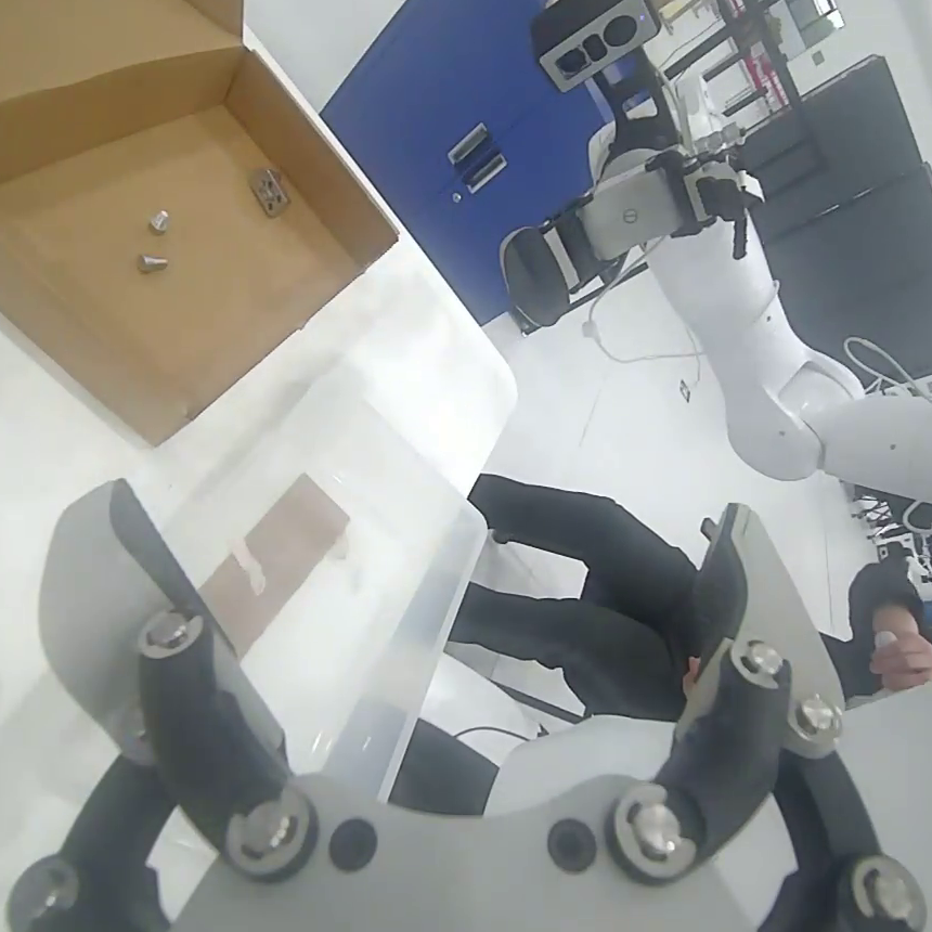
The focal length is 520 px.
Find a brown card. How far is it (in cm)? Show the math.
Location: (305, 522)
Edges: (244, 542), (299, 587)
Apparent size = sqrt((299 - 244)^2 + (587 - 542)^2) = 71 px
Actual size ≈ 5.9 cm
Distance = focal length * actual size / apparent size = 520 * 5.9 / 71 = 43.2 cm
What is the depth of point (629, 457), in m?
2.480
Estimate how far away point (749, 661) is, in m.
0.081
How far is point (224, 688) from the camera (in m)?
0.075
